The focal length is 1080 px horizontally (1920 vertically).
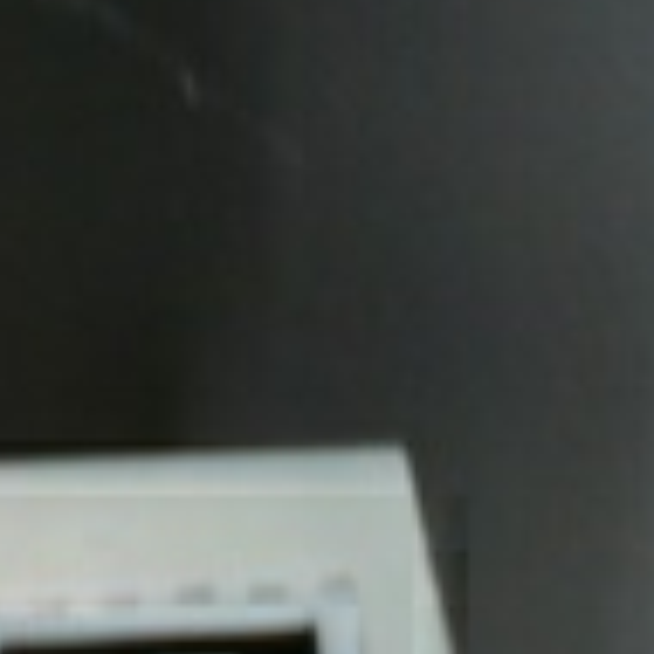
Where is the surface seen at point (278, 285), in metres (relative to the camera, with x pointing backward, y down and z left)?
(-0.107, -0.002, 0.005)

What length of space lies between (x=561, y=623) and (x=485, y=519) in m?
0.011

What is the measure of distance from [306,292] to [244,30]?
16 millimetres

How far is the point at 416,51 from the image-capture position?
0.105m

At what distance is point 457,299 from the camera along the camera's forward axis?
0.109 m

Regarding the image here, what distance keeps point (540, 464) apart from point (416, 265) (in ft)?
0.059

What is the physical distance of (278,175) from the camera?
106 millimetres

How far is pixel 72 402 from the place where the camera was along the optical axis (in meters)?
0.107

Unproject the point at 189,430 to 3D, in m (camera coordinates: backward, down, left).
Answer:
(-0.108, 0.006, 0.014)

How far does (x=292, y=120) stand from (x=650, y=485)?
43mm

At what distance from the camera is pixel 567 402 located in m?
0.112

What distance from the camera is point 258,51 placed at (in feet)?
0.339

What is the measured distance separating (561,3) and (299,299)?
0.096ft

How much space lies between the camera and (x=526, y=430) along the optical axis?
0.369 ft

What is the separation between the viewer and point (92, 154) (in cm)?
10.3

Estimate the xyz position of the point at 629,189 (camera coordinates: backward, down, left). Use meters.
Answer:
(-0.109, -0.007, -0.030)

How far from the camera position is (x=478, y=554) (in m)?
0.114
